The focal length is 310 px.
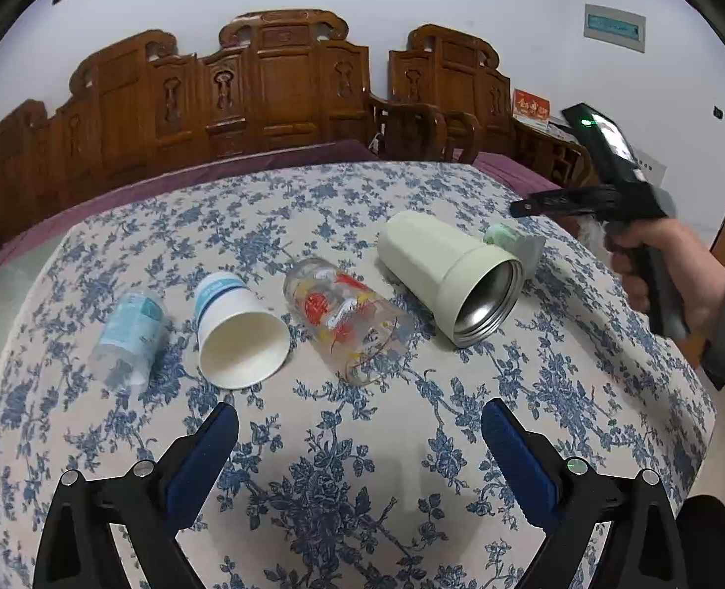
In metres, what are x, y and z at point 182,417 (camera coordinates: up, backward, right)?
(-0.092, -0.192, -0.140)

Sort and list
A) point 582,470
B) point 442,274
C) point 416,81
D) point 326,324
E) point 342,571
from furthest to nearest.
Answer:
point 416,81 → point 442,274 → point 326,324 → point 342,571 → point 582,470

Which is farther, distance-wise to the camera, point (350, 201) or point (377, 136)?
point (377, 136)

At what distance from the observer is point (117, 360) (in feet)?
0.72

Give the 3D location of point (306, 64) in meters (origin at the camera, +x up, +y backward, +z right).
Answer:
(0.944, -0.964, -0.223)

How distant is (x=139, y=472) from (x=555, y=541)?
0.351ft

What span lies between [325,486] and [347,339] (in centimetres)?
10.2

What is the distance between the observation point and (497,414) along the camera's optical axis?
0.10m

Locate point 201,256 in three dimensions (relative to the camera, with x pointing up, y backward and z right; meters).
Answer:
(0.051, -0.345, -0.204)

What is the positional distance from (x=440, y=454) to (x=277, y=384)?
0.445 feet

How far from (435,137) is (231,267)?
65.3 cm

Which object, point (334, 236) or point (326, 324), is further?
point (334, 236)

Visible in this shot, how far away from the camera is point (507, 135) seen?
1.35 m

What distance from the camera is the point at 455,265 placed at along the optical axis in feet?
0.76

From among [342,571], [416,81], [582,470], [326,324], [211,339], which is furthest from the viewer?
[416,81]

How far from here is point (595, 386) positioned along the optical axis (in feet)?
0.77

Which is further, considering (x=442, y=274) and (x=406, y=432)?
(x=442, y=274)

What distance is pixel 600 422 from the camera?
0.20 m

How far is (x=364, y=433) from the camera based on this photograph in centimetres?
20.1

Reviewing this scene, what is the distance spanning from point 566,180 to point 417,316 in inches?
51.29

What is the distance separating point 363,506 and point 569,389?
218mm

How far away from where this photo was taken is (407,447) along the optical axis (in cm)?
19.4

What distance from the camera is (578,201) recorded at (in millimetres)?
198
